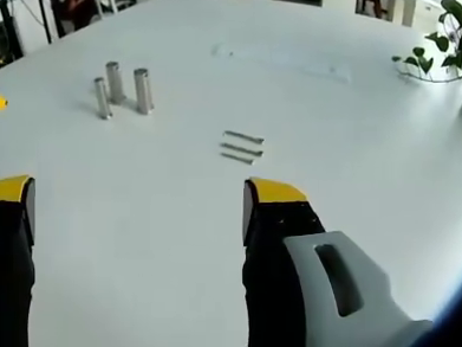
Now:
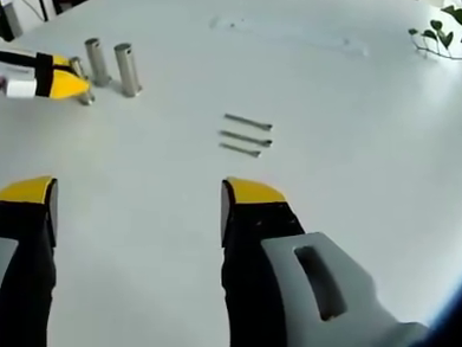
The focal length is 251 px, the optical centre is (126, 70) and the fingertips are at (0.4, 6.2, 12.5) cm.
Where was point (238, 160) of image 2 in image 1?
[235, 167]
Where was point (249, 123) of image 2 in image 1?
[245, 138]
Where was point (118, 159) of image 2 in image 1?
[136, 165]
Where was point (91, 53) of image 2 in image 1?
[111, 75]
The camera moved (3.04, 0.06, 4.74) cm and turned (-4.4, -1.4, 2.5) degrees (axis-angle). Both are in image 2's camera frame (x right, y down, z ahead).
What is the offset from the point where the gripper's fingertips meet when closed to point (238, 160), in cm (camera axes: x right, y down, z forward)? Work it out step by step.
Same point in image 1: (235, 167)
Lens distortion: too large to triangulate
Depth ~ 19.9 cm
Right of the camera ~ 10.0 cm
Down from the camera ~ 8.1 cm
From the fingertips = (right, down, depth) - fingertips = (10.0, 8.1, 19.9) - (0.4, 6.2, 12.5) = (9.6, 1.9, 7.4) cm
Between the fingers? no
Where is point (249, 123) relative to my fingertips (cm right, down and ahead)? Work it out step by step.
Same point in image 1: (245, 138)
Lens distortion: too large to triangulate
Depth ~ 23.2 cm
Right of the camera ~ 12.7 cm
Down from the camera ~ 5.5 cm
From the fingertips = (right, down, depth) - fingertips = (12.7, 5.5, 23.2) - (0.4, 6.2, 12.5) = (12.3, -0.7, 10.7) cm
Between the fingers? no
